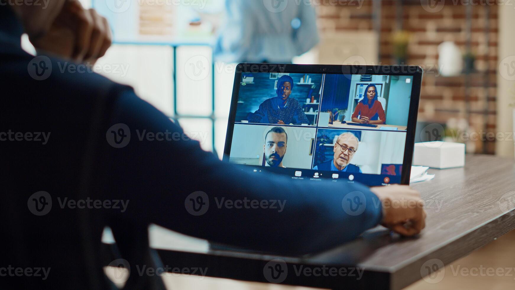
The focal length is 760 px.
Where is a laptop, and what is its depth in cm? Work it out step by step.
Position in the image: (325, 122)
Opposite edges: (229, 119), (415, 123)
Size in pixels = sqrt((415 - 229)^2 + (123 - 119)^2) = 186 px
Physical size: about 36.2 cm
Depth = focal length * physical size / size in pixels = 760 * 36.2 / 186 = 147.9 cm
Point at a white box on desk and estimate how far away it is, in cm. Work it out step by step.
Position in the image: (439, 154)
Opposite edges: (413, 154), (464, 155)
Size in pixels = sqrt((464 - 413)^2 + (155 - 154)^2) = 51 px
Physical size: about 13.7 cm
Depth = focal length * physical size / size in pixels = 760 * 13.7 / 51 = 204.2 cm
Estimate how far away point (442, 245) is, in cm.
122.0
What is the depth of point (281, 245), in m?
1.088
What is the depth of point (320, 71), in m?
1.513
